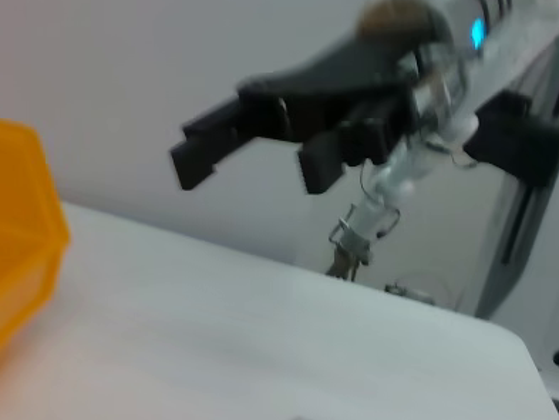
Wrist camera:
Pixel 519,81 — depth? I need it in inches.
About 80.8 inches
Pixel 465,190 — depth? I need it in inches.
About 93.7 inches
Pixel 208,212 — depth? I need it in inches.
About 32.1 inches
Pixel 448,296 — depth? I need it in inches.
About 96.3 inches
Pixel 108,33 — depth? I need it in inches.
About 30.6 inches
